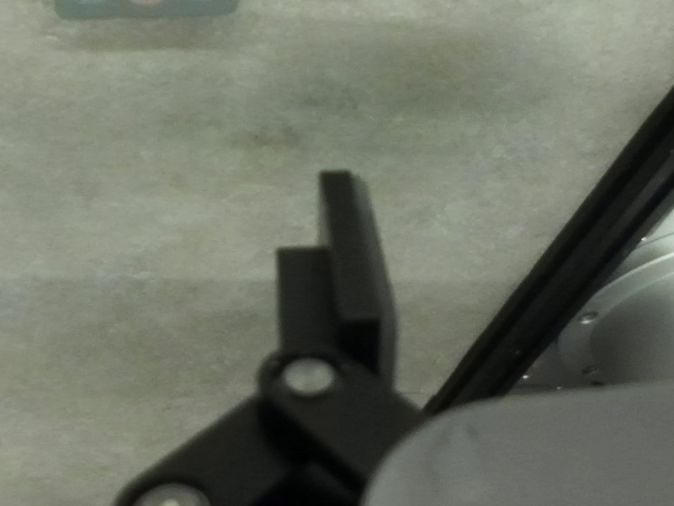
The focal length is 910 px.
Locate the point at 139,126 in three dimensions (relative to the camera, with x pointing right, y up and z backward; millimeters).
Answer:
(-64, 41, -290)

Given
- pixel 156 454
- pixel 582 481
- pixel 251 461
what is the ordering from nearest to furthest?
1. pixel 582 481
2. pixel 251 461
3. pixel 156 454

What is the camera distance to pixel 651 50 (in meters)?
0.298

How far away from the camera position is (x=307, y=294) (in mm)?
127

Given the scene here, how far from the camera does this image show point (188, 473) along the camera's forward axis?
0.331 ft

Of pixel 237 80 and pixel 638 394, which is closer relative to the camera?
pixel 638 394

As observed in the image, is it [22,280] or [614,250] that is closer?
[22,280]

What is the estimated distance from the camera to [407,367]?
45.8 centimetres

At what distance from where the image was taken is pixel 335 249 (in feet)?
0.406

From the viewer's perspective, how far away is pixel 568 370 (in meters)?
0.460

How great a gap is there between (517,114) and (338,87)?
2.62 inches

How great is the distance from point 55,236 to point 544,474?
0.281 m

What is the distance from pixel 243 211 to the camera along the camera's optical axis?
33.4 cm

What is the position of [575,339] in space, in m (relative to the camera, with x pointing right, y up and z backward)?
(0.111, -0.040, -0.436)

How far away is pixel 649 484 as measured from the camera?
0.249ft

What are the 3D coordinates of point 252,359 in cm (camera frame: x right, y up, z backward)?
(-4.0, -4.9, -42.5)

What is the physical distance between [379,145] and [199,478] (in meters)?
0.227

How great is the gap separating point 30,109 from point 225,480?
206mm

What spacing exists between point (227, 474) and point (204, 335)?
0.304 metres

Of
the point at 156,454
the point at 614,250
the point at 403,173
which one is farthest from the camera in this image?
the point at 156,454

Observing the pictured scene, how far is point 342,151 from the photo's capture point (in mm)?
316

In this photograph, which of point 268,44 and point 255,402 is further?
point 268,44

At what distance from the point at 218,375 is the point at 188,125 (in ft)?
0.567
